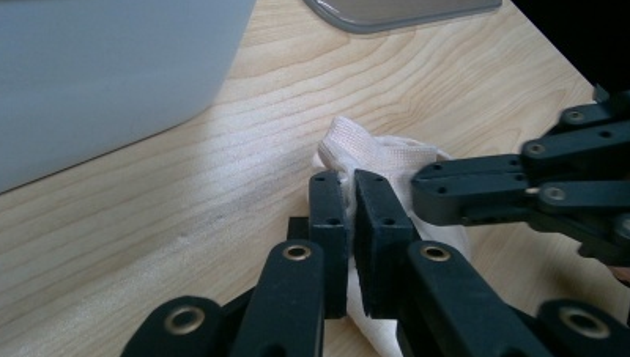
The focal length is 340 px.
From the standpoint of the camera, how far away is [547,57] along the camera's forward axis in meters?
0.398

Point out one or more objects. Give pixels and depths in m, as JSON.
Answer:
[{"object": "cloth", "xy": [380, 151], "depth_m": 0.154}]

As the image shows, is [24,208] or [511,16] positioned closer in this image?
[24,208]

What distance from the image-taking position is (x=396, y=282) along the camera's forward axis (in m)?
0.077

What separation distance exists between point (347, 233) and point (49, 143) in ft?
0.298

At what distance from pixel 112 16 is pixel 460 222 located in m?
0.128

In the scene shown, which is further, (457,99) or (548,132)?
(457,99)

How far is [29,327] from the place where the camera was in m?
0.096

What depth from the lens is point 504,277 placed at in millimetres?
191

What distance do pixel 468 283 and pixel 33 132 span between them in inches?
4.41

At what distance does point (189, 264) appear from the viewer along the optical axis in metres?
0.123

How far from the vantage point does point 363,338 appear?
132mm

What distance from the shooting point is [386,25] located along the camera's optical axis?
26.1 cm

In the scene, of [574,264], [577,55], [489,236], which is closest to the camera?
[489,236]

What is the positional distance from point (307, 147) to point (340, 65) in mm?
74

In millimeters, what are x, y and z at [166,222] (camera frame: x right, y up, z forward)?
(-55, -16, 126)

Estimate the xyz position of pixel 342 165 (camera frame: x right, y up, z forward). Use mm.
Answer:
(10, 5, 131)

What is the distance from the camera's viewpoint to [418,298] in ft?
0.207
